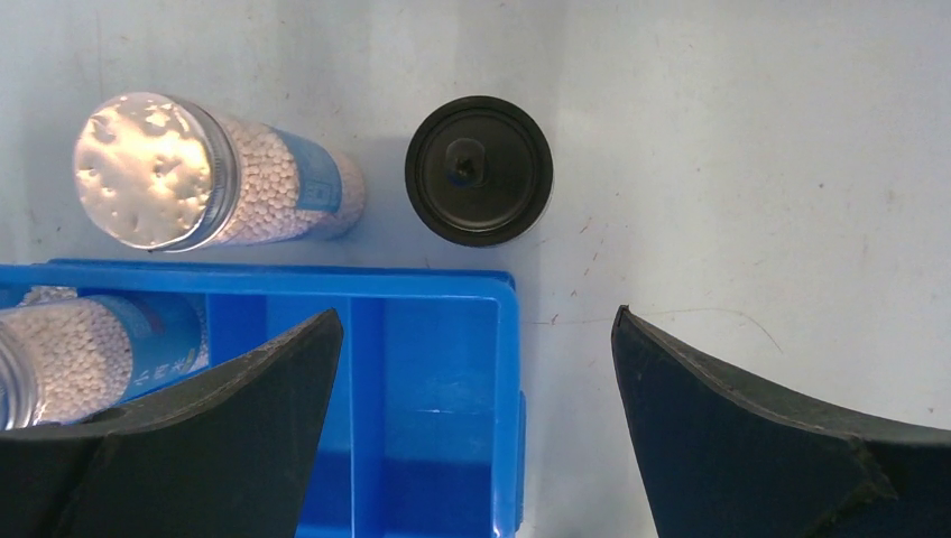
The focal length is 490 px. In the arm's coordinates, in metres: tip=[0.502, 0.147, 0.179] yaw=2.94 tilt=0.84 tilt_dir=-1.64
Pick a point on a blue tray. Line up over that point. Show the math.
Blue tray: at (421, 454)
Spot straight below the gripper: (498, 295)
Gap right in the image ≈ -0.060 m
Gap up in the image ≈ -0.117 m
Image right, in the arm's axes = (cos(yaw), sin(yaw)) = (cos(2.94), sin(2.94)) = (-0.980, 0.200)
Image up, in the arm's axes = (-sin(yaw), cos(yaw)) = (-0.200, -0.980)
Move = gap right · image right + gap up · image up = -0.060 · (-0.980, 0.200) + (-0.117) · (-0.200, -0.980) = (0.082, 0.103) m
New position = tip + move = (0.502, 0.147) + (0.082, 0.103) = (0.584, 0.250) m
Length of the move = √(0.082² + 0.103²) = 0.132 m
Lined up before moving (within 0.02 m)? 0.132 ≥ 0.02, so no
